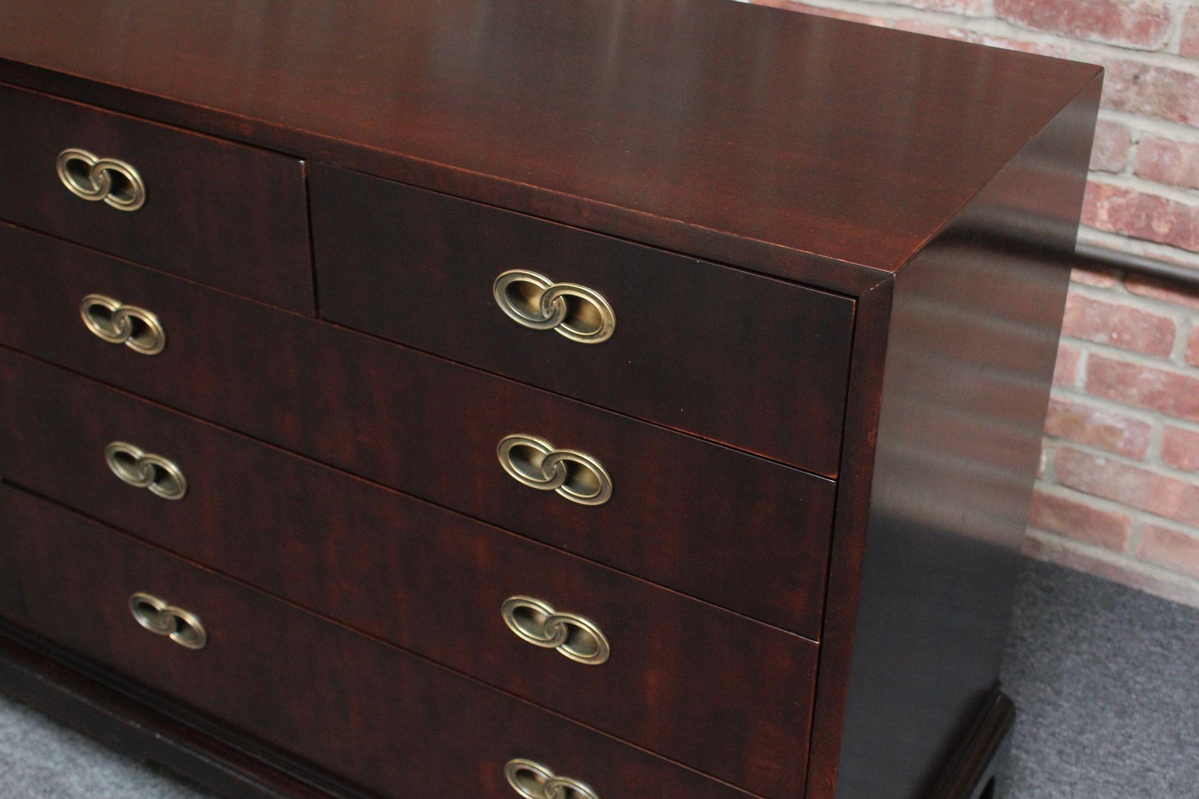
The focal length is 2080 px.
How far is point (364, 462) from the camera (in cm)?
189.8
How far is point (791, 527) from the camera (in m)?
1.654
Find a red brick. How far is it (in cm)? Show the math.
Location: (1117, 325)
Edges: (1066, 312), (1172, 340)
Size in the image = √((1172 − 1066)² + (340 − 312)²) = 110 px
True size ≈ 13.3 cm
Distance from the camera = focal length × true size ÷ size in the image = 2080 × 13.3 ÷ 110 = 251.5 cm
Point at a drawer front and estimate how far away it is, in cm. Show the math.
Location: (652, 299)
Edges: (316, 232), (844, 395)
Size in the image = √((844 − 316)² + (395 − 232)²) = 553 px
True size ≈ 44.1 cm
Distance from the camera = focal length × true size ÷ size in the image = 2080 × 44.1 ÷ 553 = 165.9 cm
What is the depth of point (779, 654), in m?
1.718
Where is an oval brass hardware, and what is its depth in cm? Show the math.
Location: (555, 306)
Edges: (493, 285), (615, 328)
Size in the image = √((615 − 493)² + (328 − 285)²) = 129 px
True size ≈ 10.5 cm
Distance from the camera = focal length × true size ÷ size in the image = 2080 × 10.5 ÷ 129 = 169.3 cm
